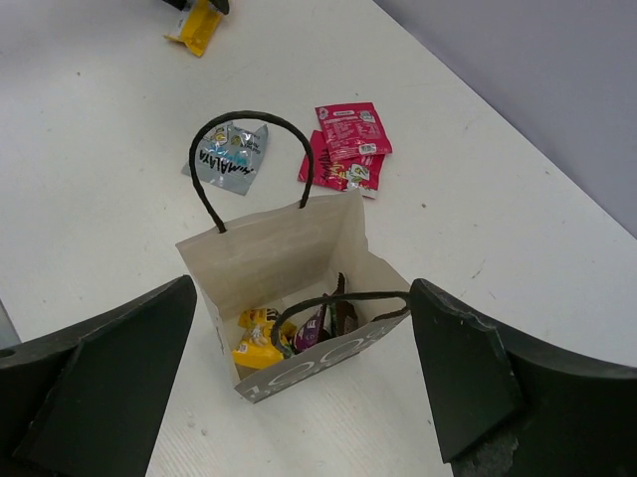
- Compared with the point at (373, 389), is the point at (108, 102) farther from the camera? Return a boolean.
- true
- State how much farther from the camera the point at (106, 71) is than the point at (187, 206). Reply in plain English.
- How much farther the point at (106, 71) is than the point at (187, 206) from the camera: 76 millimeters.
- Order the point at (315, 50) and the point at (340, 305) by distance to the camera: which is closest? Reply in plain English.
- For the point at (315, 50) versus the point at (340, 305), closer to the camera is the point at (340, 305).
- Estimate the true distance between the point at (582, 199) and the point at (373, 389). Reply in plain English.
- Between the point at (582, 199) and the point at (373, 389), the distance is 414 millimeters.
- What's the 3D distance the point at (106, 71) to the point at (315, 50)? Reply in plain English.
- A string stretched from the point at (106, 71) to the point at (315, 50) would measure 317 millimeters.
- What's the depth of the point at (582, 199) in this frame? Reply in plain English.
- The z-distance from the camera to the point at (582, 199) is 558 millimeters.
